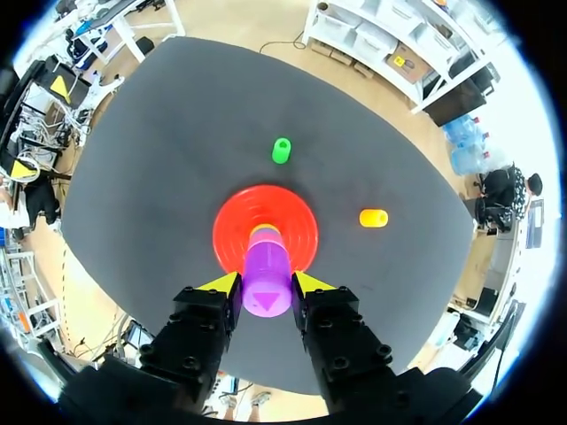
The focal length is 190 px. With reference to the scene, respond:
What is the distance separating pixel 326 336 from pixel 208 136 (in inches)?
13.28

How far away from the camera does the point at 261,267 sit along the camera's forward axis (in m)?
0.113

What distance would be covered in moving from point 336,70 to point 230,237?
1461 mm

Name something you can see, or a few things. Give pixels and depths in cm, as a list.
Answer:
- purple cylinder (267,274): 10.5 cm

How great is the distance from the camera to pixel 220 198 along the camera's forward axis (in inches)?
12.08

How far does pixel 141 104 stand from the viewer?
303 mm

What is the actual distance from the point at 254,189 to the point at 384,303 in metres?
0.366

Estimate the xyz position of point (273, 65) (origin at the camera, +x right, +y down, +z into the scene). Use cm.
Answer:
(0.2, -31.0, 32.5)

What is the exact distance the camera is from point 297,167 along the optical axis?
31.7cm

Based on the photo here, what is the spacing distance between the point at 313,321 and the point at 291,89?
38.2 cm

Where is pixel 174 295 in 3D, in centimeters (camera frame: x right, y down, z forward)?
(-18.6, 17.0, 29.4)

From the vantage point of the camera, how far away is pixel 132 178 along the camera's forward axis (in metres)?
0.297

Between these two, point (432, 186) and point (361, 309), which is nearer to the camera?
point (361, 309)

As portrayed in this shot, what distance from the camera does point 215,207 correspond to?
30.6cm

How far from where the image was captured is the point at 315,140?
1.053 ft

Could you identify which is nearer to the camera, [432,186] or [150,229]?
[150,229]

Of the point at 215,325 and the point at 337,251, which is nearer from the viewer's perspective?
the point at 215,325

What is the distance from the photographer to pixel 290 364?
0.987 ft
